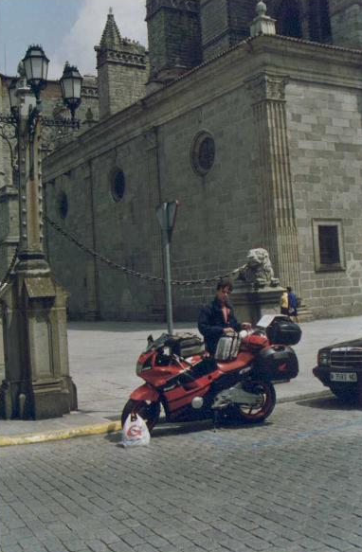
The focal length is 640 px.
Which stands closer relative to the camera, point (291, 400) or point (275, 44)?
point (291, 400)

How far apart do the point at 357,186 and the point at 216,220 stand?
14.5ft

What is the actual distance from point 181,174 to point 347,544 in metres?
18.9

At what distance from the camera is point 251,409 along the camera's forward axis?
736cm

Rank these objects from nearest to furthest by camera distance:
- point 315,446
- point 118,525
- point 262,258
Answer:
point 118,525
point 315,446
point 262,258

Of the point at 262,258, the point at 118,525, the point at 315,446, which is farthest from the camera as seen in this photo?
the point at 262,258

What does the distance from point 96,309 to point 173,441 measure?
58.8 feet

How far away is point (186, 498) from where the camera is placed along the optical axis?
14.9 feet

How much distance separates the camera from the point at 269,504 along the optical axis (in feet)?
14.3

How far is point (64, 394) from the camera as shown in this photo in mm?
7815

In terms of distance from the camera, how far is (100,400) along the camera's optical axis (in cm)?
882

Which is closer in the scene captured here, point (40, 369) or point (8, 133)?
point (40, 369)

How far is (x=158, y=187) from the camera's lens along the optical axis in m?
22.9

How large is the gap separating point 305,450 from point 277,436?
2.43ft

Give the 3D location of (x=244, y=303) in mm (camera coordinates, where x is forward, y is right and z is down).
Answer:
(10478, 1036, 452)

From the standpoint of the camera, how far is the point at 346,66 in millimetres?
18178

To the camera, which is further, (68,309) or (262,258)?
(68,309)

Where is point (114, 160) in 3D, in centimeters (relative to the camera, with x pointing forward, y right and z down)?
(2527, -265, -459)

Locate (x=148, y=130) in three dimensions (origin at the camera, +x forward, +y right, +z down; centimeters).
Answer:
(2305, -118, -528)

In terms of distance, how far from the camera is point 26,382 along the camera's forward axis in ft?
25.7

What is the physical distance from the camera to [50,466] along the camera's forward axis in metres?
5.62

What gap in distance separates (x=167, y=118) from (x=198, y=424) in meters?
16.3

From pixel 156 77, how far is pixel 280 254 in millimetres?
12965
